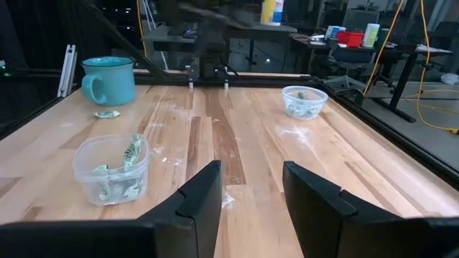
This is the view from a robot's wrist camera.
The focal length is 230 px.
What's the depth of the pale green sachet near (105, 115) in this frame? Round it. 20 inches
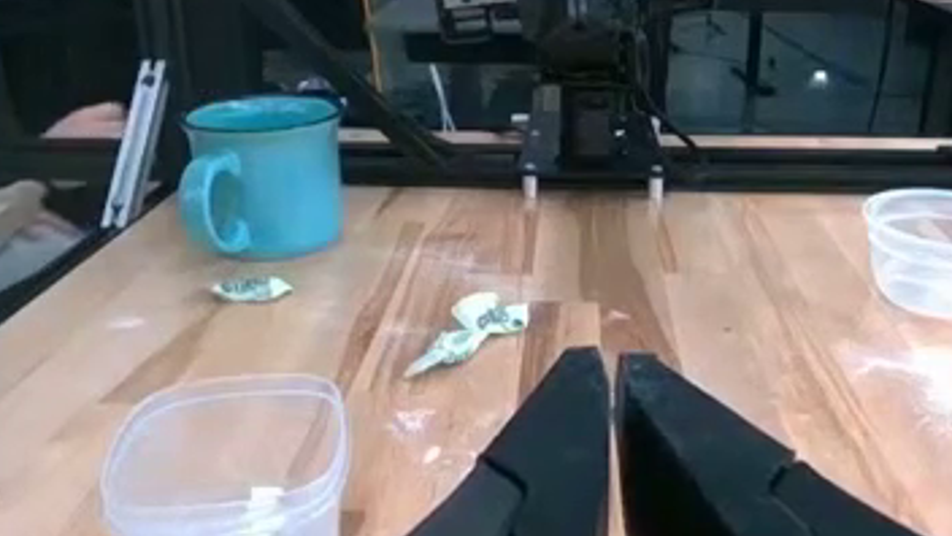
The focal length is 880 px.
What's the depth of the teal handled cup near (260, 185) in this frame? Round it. 23 inches
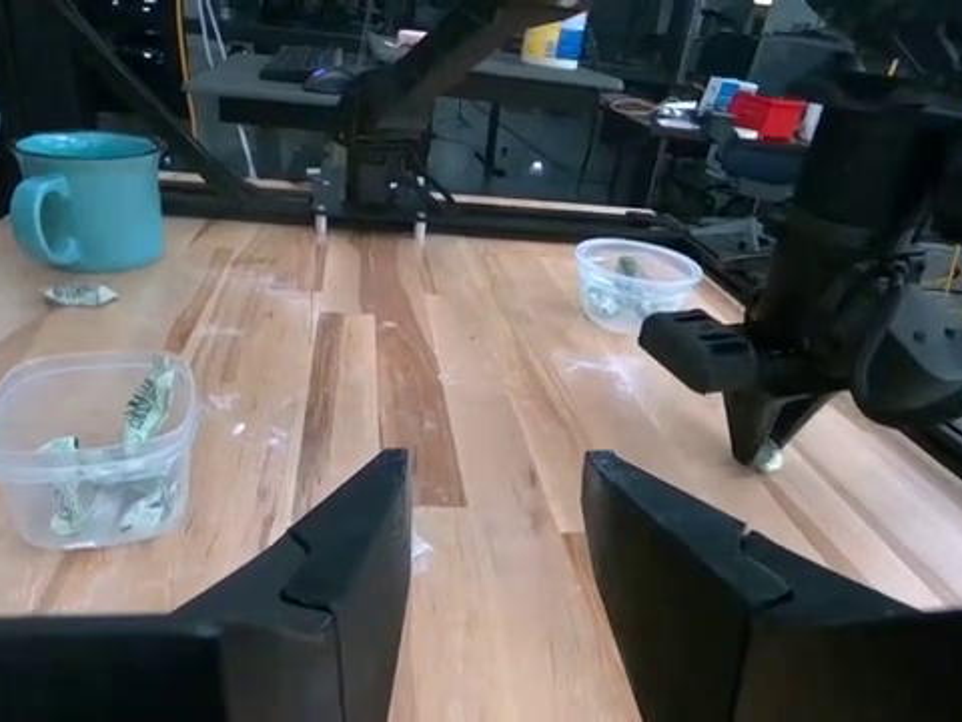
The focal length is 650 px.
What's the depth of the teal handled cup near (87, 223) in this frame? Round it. 20 inches
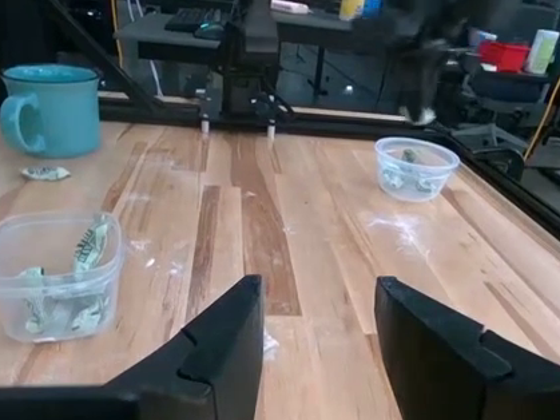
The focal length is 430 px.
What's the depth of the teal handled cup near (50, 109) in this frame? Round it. 20 inches
